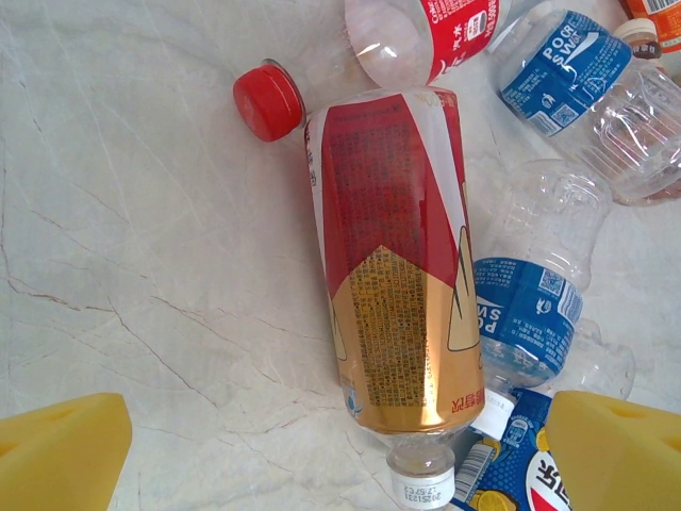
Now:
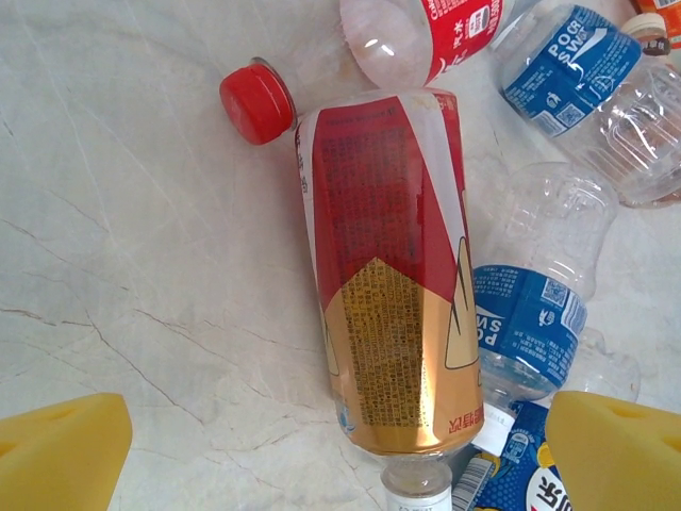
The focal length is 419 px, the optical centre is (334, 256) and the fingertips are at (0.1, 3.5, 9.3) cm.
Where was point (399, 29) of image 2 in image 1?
[402, 33]
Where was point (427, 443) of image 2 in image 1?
[431, 422]
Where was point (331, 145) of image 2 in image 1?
[339, 140]
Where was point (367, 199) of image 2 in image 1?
[373, 190]
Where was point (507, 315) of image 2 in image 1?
[506, 304]
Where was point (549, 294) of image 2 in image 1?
[546, 284]
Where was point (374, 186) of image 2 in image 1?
[379, 178]
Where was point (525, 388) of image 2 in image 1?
[524, 374]
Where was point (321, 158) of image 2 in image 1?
[330, 152]
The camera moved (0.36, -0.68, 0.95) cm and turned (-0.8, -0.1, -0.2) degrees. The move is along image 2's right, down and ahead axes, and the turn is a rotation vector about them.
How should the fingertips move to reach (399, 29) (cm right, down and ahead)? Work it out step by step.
In image 1: (402, 33)
Lens distortion: small
Without the rotation = (402, 33) rotated by (0.8, 0.1, 0.2) degrees = (404, 26)
Disparity in x = 404 − 399 = 5 px, too small to triangulate
Depth by eye ≈ 17.2 cm
Right of the camera = (x − centre x) × depth / focal length = (399 − 334) × 17.2 / 419 = 2.7 cm
Down from the camera = (y − centre y) × depth / focal length = (29 − 256) × 17.2 / 419 = -9.3 cm
From the fingertips = (right, down, depth) − fingertips = (2.7, -9.3, 17.2) − (0.1, 3.5, 9.3) = (2.6, -12.8, 7.9) cm
Between the fingers? no
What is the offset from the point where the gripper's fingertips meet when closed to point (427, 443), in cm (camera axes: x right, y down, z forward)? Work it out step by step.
In image 1: (431, 422)
Lens distortion: small
Without the rotation = (431, 422) rotated by (0.8, 0.1, 0.2) degrees = (431, 416)
Disparity in y = 416 − 443 = -27 px
Pixels from centre = 416 − 256 = 160 px
Depth = (focal length × move down − pixels from centre × move ahead) / disparity = (419 × (-0.68) − 160 × 0.95) / (-27) = (-284.92 − 152) / (-27) = -436.92 / (-27) = 16.2 cm
Right of the camera = (x − centre x) × depth / focal length = (427 − 334) × 16.2 / 419 = 3.6 cm
Down from the camera = (y − centre y) × depth / focal length = (443 − 256) × 16.2 / 419 = 7.2 cm
From the fingertips = (right, down, depth) − fingertips = (3.6, 7.2, 16.2) − (0.1, 3.5, 9.3) = (3.5, 3.7, 6.9) cm
Between the fingers? no
